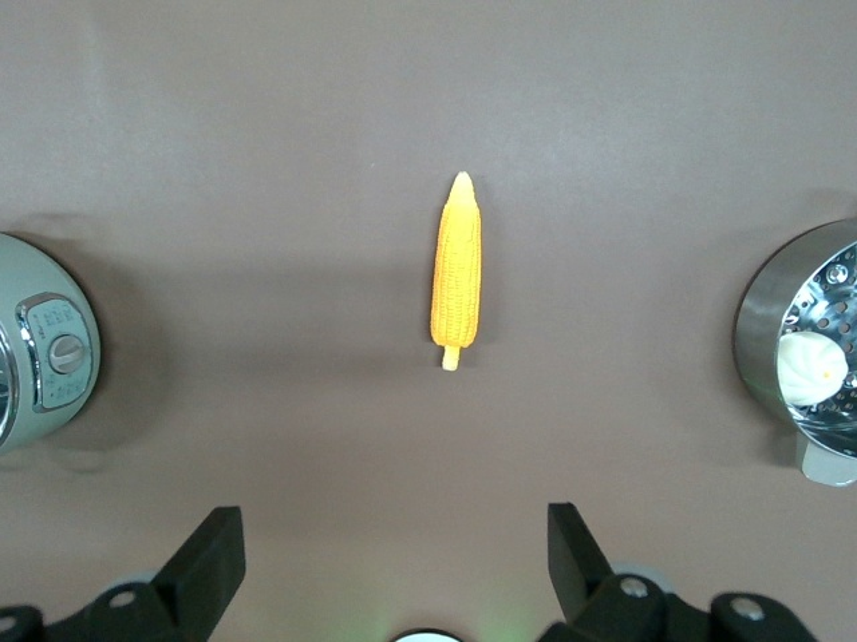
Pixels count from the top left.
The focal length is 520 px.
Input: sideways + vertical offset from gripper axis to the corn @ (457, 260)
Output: 1.6 in right and 3.2 in up
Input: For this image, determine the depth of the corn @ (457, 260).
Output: 20.8 in
